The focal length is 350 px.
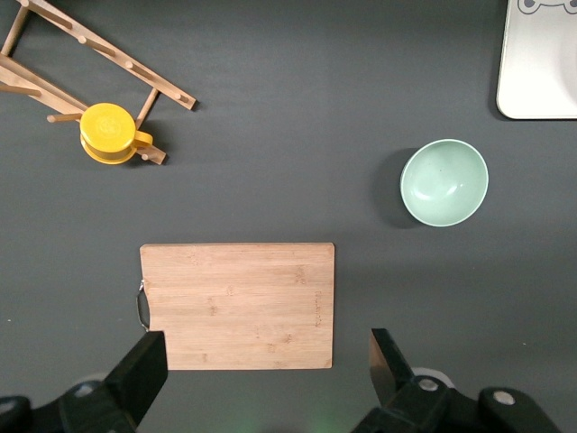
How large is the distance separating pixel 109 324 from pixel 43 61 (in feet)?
1.475

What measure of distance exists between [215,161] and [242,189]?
0.204ft

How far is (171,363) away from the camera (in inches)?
25.26

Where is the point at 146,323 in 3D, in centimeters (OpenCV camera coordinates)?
(-26.4, 18.8, 63.4)

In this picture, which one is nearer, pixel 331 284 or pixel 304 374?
pixel 331 284

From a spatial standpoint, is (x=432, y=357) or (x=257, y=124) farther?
(x=432, y=357)

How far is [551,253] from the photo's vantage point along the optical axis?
615 millimetres

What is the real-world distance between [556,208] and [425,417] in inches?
26.23

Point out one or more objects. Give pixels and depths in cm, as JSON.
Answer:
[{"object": "board", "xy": [239, 306], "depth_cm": 61.6}]

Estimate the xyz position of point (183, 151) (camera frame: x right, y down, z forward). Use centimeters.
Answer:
(-17.6, -11.3, 57.0)

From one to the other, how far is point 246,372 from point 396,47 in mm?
620

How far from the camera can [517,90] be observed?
55.0cm

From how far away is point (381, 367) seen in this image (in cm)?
13.0

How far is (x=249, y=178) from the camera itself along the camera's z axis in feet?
1.907

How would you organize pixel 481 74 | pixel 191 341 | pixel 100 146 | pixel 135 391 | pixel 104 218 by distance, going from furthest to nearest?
pixel 191 341
pixel 104 218
pixel 481 74
pixel 100 146
pixel 135 391

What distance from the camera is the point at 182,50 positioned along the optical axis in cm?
53.7

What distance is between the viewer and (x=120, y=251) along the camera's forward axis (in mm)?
605

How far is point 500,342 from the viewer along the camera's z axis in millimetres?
651
